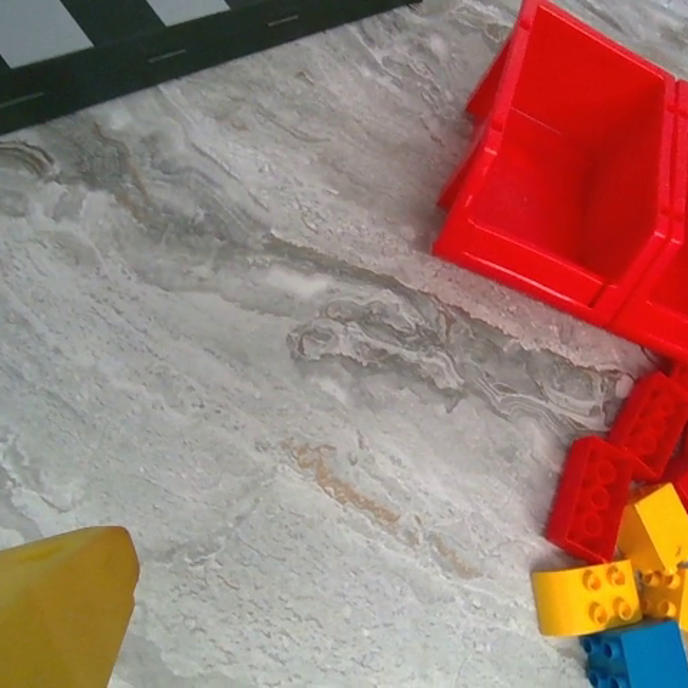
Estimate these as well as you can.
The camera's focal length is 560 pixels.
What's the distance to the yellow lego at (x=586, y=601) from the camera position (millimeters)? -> 293 mm.
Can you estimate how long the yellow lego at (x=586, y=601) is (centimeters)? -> I'd say 5.7 cm.
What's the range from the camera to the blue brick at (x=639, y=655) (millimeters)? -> I'd estimate 281 mm.
